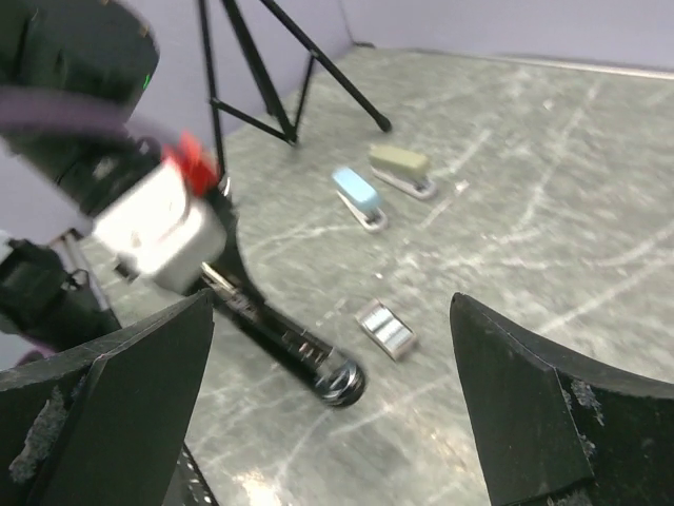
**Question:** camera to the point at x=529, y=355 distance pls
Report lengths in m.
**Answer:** Its depth is about 0.088 metres.

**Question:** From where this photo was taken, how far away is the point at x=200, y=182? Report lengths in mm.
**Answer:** Somewhere near 196 millimetres.

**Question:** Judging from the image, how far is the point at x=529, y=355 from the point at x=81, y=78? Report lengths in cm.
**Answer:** My estimate is 22.1 centimetres.

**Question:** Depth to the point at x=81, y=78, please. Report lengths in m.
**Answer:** The point at x=81, y=78 sits about 0.194 metres away.

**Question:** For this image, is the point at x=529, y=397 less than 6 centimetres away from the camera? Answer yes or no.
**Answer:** No.

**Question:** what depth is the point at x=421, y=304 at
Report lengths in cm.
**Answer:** Looks like 41.8 centimetres.

